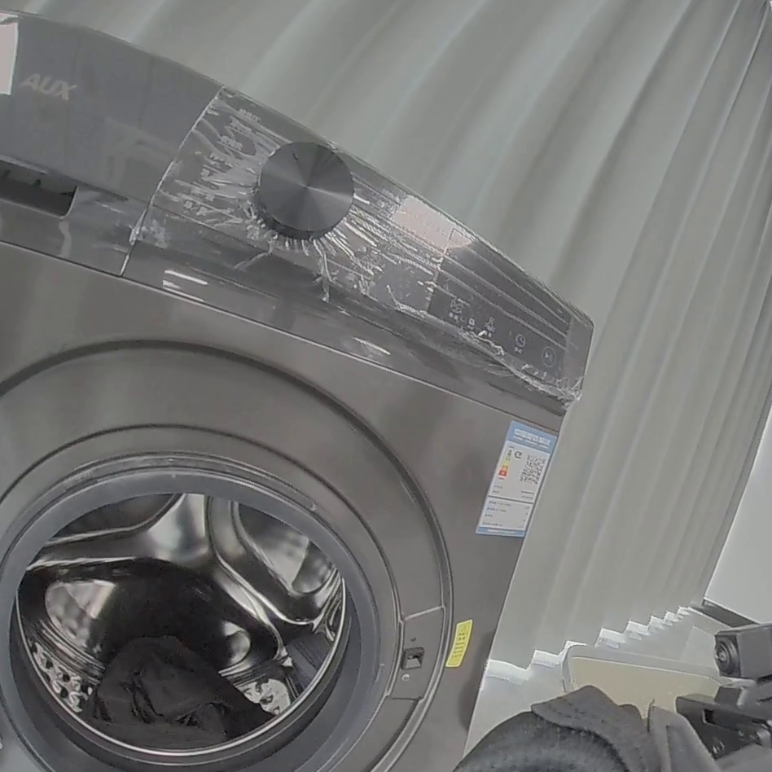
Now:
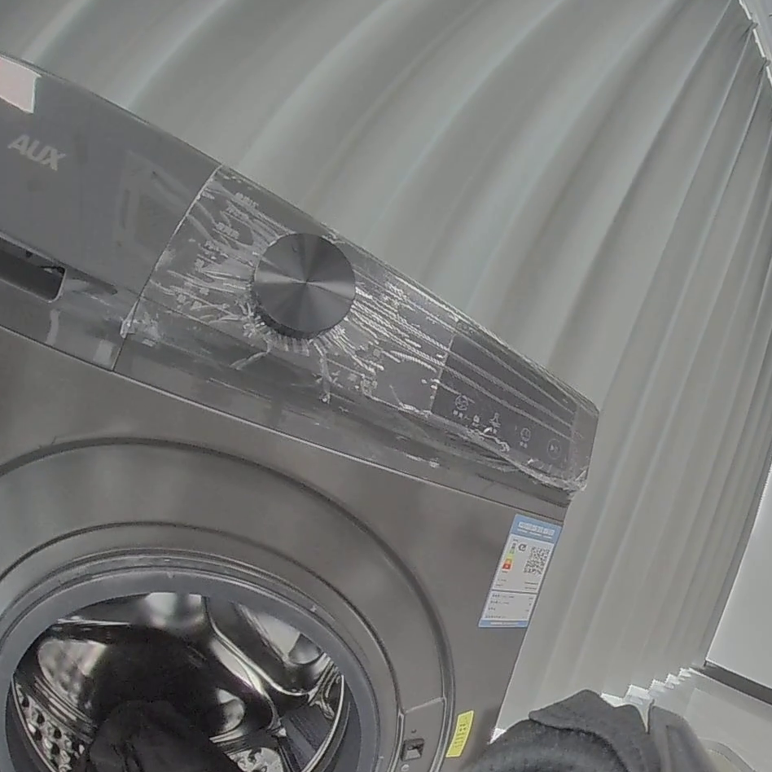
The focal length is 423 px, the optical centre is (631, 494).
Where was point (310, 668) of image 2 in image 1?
[314, 597]
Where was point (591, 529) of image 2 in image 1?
[591, 458]
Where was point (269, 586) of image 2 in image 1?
[270, 486]
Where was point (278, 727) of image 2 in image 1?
[284, 657]
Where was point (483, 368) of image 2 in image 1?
[479, 274]
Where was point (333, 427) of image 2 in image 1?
[333, 327]
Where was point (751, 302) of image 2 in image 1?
[752, 238]
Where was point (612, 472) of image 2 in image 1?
[610, 405]
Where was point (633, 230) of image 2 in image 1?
[631, 159]
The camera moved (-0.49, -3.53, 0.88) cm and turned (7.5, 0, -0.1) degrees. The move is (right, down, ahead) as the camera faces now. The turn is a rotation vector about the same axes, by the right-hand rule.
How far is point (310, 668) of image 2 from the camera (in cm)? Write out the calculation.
In image 1: (314, 597)
Lens distortion: too large to triangulate
Depth ≈ 51.4 cm
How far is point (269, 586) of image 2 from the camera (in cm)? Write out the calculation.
In image 1: (270, 486)
Lens distortion: too large to triangulate
Depth ≈ 21.6 cm
